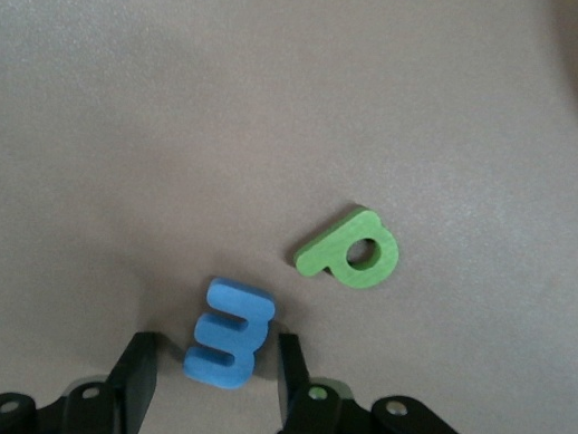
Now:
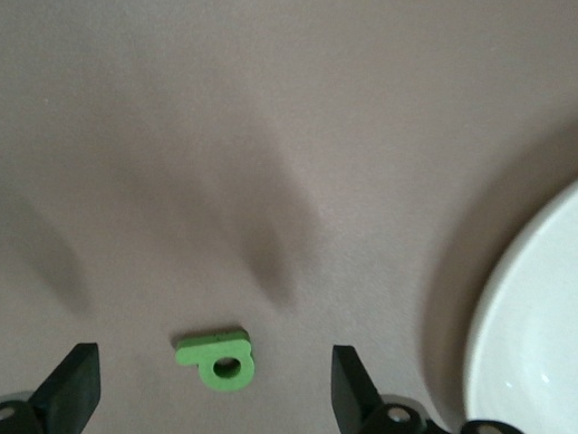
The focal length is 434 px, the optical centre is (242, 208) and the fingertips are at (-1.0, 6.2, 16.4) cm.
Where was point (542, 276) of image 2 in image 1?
out of view
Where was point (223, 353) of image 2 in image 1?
[350, 239]
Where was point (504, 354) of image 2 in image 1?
out of view
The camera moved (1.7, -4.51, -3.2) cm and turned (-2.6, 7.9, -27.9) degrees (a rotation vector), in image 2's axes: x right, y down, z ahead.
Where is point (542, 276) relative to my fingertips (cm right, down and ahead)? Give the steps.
Match in image 1: out of view, so can't triangulate
Depth by eye ≈ 17.6 cm
Right of the camera = (x − centre x) × depth ÷ focal length = (542 − 242) × 17.6 ÷ 434 = 12.2 cm
Down from the camera = (y − centre y) × depth ÷ focal length = (276 − 208) × 17.6 ÷ 434 = 2.8 cm
Offset = (right, down, depth) − fingertips = (12.2, 2.8, 17.6) − (-1.0, 6.2, 16.4) = (13.2, -3.4, 1.2) cm
Between the fingers? no
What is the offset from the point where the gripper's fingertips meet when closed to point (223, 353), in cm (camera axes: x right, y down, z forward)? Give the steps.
Match in image 1: (350, 239)
Lens distortion: small
Corrected for the turn = (350, 239) rotated by (2.6, -7.9, 27.9) degrees = (269, 251)
Parallax in y = 251 − 353 = -102 px
Pixels from centre = 251 − 208 = 43 px
Depth = (focal length × move down − pixels from centre × move ahead) ÷ parallax = (434 × (-4.51) − 43 × (-3.2)) ÷ (-102) = (-1957.34 − (-137.6)) ÷ (-102) = -1819.74 ÷ (-102) = 17.8 cm
Right of the camera = (x − centre x) × depth ÷ focal length = (223 − 242) × 17.8 ÷ 434 = -0.8 cm
Down from the camera = (y − centre y) × depth ÷ focal length = (353 − 208) × 17.8 ÷ 434 = 5.9 cm
Offset = (right, down, depth) − fingertips = (-0.8, 5.9, 17.8) − (-1.0, 6.2, 16.4) = (0.2, -0.3, 1.4) cm
Between the fingers? maybe
